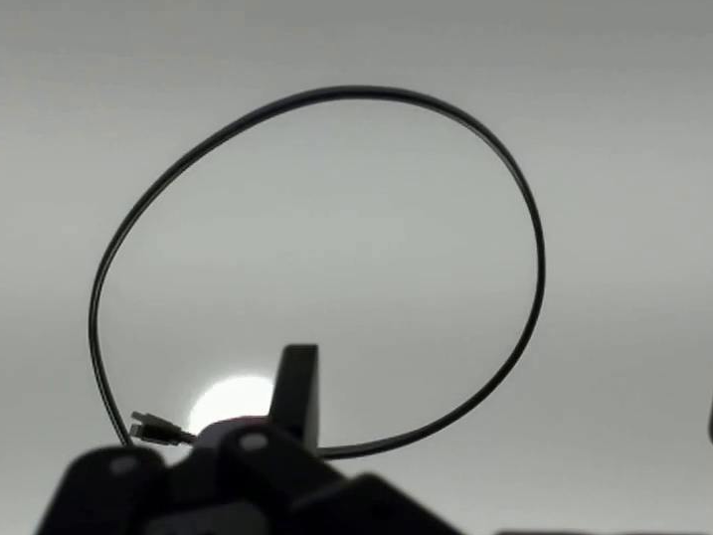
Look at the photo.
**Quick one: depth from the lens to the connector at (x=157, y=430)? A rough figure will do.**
0.39 metres

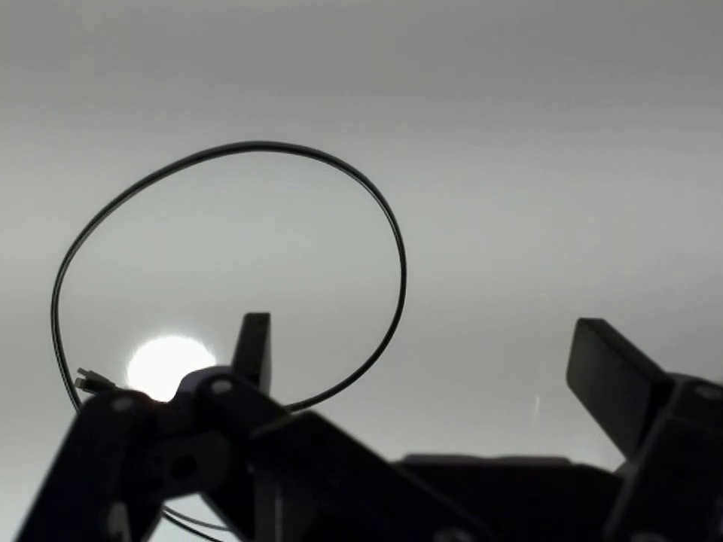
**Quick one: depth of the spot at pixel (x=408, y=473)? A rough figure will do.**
0.08 metres

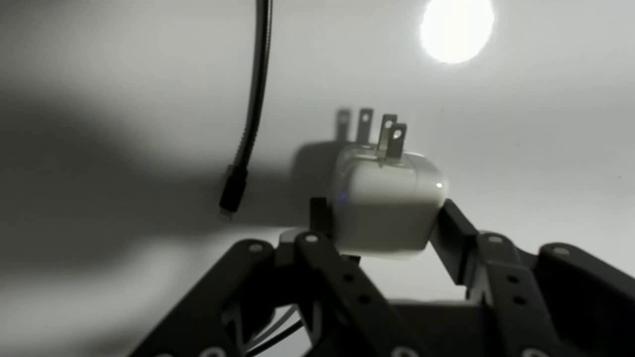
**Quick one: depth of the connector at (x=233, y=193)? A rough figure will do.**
0.16 metres

